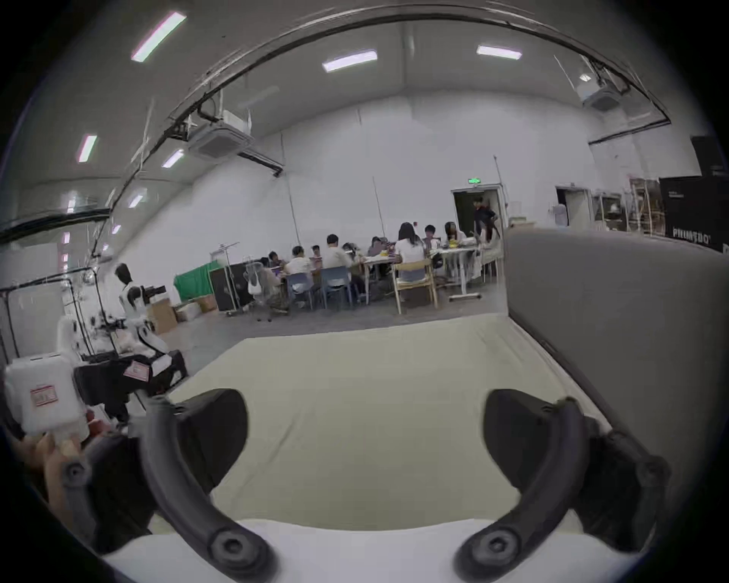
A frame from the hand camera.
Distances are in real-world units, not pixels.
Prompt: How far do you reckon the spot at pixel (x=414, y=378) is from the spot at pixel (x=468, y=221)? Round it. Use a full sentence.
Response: A string stretched from the spot at pixel (x=414, y=378) to the spot at pixel (x=468, y=221) would measure 19 ft.

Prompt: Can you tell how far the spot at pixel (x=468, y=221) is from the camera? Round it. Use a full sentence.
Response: The distance from the camera to the spot at pixel (x=468, y=221) is 17 ft.

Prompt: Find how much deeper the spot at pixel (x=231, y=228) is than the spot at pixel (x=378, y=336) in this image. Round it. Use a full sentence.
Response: The extra depth of the spot at pixel (x=231, y=228) over the spot at pixel (x=378, y=336) is 18 ft.

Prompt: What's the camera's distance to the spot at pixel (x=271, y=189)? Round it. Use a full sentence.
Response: The distance from the camera to the spot at pixel (x=271, y=189) is 20 ft.

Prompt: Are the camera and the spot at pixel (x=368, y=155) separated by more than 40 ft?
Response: no

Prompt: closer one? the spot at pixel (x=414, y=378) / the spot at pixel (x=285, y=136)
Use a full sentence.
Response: For the spot at pixel (x=414, y=378) versus the spot at pixel (x=285, y=136), closer to the camera is the spot at pixel (x=414, y=378).

